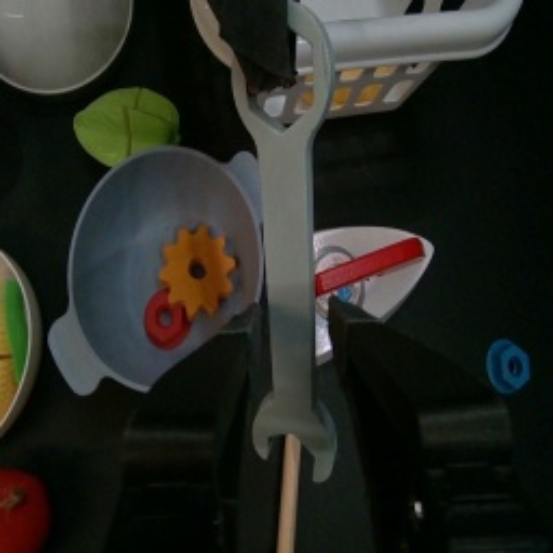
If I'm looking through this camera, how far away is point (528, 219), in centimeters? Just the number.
30.2

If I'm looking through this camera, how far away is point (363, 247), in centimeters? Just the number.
25.6

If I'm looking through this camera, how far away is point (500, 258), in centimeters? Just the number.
29.1

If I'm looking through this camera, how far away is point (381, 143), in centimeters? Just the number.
29.5

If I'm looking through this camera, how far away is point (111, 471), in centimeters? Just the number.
23.6

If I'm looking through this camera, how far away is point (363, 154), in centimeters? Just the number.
29.1

